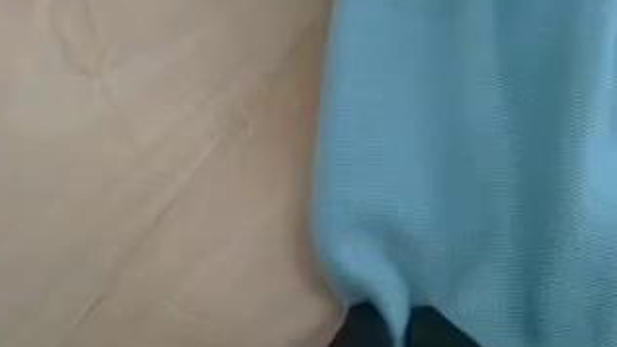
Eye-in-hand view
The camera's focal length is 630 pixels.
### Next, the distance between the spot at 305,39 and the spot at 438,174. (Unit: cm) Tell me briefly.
~3.2 centimeters

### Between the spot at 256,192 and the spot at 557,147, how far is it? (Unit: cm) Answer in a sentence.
It comes to 5.3 centimeters.

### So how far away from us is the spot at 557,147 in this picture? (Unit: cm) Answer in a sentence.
That's 11.1 centimeters.

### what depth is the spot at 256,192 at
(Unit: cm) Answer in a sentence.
It's about 10.1 centimeters away.

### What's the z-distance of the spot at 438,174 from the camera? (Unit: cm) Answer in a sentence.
Its depth is about 10.9 centimeters.

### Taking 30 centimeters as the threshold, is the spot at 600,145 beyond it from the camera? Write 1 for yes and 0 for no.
0

